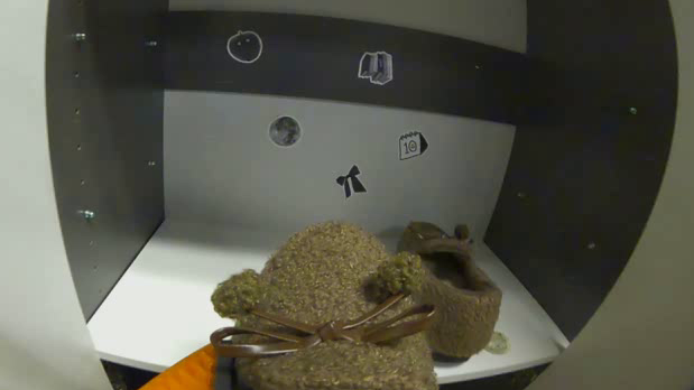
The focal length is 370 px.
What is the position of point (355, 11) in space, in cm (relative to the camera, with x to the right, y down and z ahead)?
(2.5, -24.7, 38.4)

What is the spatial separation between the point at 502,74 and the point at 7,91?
1.754ft

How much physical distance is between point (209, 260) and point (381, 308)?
0.33 m

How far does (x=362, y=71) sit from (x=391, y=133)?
0.320 ft

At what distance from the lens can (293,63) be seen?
1.300 feet

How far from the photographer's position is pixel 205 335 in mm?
278

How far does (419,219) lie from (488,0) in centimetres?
36.7

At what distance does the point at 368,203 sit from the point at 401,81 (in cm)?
18.9

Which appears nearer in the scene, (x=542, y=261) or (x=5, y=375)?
(x=5, y=375)

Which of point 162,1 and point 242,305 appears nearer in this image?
point 242,305

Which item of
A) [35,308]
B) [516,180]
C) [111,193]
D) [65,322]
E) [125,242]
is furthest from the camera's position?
[516,180]

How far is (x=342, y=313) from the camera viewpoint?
122mm

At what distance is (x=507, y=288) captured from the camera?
1.402 ft

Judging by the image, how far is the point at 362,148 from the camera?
0.46 metres

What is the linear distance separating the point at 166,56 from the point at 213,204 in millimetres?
231

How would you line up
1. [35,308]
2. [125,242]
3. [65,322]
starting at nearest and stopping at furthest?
[35,308] → [65,322] → [125,242]

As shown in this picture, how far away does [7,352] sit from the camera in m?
0.11

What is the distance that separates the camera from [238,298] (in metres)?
0.13

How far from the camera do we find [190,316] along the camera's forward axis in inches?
11.65

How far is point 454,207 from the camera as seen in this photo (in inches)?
20.51

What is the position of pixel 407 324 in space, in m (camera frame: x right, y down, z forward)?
(0.022, 0.048, 0.111)

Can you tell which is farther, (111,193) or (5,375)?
(111,193)

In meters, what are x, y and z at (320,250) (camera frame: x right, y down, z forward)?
(-0.011, 0.027, 0.154)
